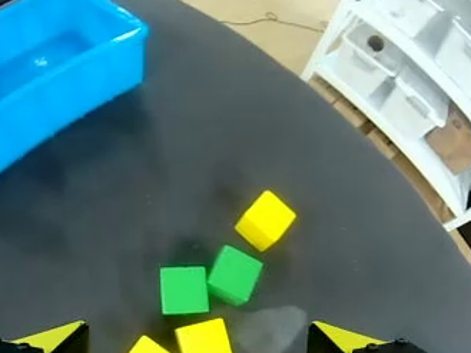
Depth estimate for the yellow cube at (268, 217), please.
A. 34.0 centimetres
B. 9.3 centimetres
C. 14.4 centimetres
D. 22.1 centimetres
D
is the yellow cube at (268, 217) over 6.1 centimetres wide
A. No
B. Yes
A
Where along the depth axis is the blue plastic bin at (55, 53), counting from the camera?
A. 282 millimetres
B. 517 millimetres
A
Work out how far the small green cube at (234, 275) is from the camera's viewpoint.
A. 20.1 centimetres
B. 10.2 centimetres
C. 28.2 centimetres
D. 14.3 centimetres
A
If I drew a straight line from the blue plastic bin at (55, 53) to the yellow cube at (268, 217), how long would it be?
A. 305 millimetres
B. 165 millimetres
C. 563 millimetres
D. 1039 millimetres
A
